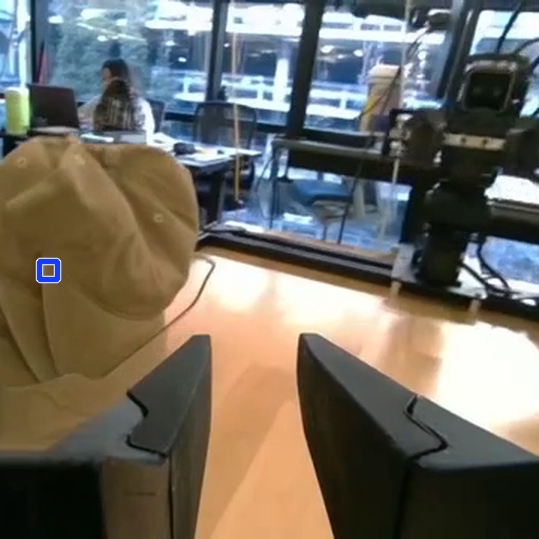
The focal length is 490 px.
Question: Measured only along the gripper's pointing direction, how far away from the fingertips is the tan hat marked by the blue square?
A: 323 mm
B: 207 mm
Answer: B: 207 mm

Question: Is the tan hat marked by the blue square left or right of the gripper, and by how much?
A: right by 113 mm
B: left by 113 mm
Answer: B: left by 113 mm

